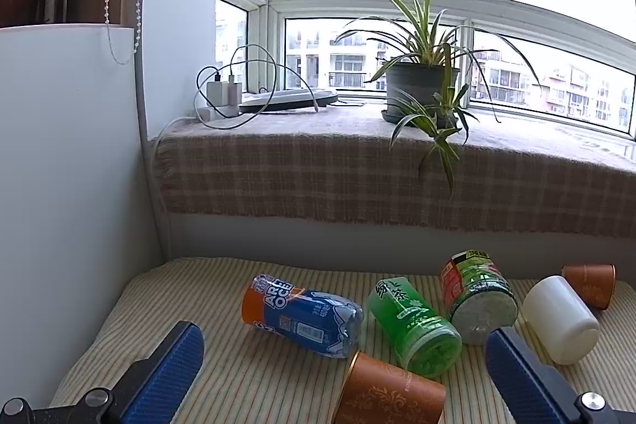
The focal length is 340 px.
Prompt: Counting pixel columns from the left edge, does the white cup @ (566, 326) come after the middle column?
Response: Yes

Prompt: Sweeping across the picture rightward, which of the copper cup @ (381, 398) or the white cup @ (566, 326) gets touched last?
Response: The white cup

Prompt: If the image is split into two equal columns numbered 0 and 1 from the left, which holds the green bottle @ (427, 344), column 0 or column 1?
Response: Column 1

